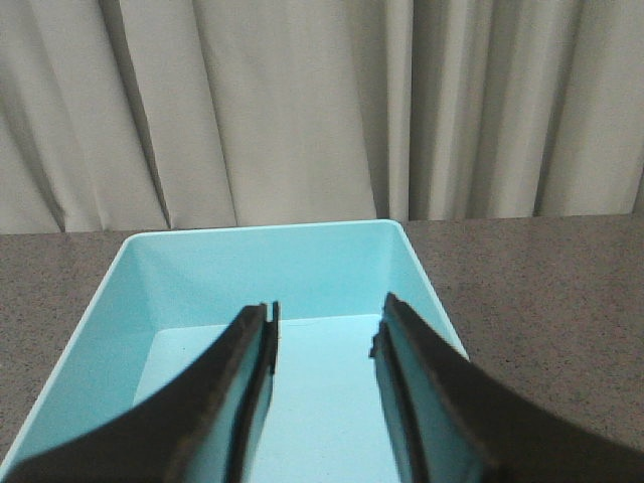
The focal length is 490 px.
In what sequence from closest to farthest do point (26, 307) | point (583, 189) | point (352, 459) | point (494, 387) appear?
point (494, 387) < point (352, 459) < point (26, 307) < point (583, 189)

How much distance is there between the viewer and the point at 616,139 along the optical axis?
628 mm

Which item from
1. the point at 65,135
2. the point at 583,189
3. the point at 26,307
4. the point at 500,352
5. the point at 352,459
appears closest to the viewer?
the point at 352,459

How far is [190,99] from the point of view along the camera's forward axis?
56.6 cm

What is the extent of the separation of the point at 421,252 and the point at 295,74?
25.8cm

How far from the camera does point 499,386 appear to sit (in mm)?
80

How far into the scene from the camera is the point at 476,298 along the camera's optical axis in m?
0.514

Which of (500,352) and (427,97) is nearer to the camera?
(500,352)

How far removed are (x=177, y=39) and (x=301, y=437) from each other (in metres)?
0.420

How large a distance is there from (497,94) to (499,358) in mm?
348

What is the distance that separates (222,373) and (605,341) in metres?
0.464

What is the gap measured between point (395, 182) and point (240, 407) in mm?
570

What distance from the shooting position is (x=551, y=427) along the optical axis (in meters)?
0.068

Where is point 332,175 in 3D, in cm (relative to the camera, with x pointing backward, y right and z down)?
(-62.3, 1.2, -5.5)

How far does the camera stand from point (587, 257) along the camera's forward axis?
22.99 inches

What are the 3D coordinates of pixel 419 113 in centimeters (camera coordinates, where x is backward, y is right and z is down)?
(-63.0, 12.3, -13.5)

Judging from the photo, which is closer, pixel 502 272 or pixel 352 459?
pixel 352 459

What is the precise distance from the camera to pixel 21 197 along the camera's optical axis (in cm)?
62.9

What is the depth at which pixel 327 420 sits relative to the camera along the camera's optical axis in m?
0.373

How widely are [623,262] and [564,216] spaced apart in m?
0.131

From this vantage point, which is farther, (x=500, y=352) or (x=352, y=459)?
(x=500, y=352)

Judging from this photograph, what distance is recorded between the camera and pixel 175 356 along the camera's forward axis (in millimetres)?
438

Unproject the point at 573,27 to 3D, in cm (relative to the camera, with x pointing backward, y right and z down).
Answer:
(-59.1, 29.7, -22.7)
